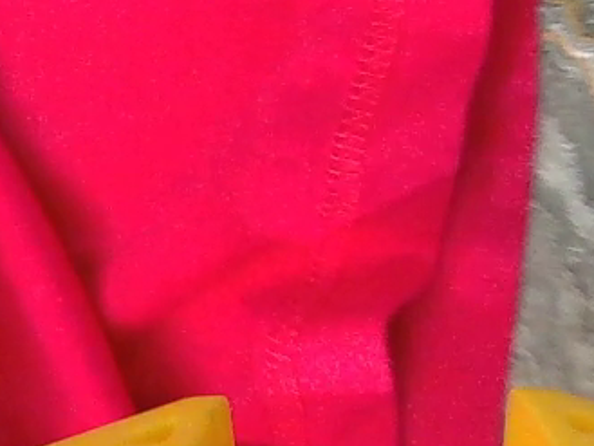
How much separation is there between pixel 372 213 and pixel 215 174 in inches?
1.43

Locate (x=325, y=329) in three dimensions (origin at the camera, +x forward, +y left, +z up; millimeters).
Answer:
(139, -6, -20)

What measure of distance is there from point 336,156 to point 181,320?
0.05 metres

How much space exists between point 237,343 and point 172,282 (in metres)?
0.02

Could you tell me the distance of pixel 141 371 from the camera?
0.533 ft

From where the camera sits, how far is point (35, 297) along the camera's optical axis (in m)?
0.16

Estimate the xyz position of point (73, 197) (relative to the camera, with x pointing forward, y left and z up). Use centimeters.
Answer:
(16.7, 5.1, 0.6)

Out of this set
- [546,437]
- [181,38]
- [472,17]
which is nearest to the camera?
[546,437]

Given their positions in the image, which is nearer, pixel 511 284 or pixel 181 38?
pixel 511 284

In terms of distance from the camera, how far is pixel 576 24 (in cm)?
12.4

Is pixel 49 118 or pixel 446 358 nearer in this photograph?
pixel 446 358

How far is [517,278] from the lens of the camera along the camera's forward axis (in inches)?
5.16

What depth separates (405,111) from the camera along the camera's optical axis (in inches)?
5.12

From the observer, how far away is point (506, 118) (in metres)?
0.13

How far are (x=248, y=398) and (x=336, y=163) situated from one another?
0.173 feet

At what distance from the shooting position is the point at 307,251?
0.14 m

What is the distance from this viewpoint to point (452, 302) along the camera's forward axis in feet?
0.45

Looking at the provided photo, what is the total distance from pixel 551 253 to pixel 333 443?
0.188 ft

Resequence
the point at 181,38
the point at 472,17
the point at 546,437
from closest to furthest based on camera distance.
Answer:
the point at 546,437 → the point at 472,17 → the point at 181,38

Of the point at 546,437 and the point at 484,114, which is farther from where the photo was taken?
the point at 484,114

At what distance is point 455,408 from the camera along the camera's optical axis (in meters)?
0.14

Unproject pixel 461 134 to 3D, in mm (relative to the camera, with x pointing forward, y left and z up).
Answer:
(127, -30, 16)

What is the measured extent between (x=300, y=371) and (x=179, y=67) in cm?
7.0
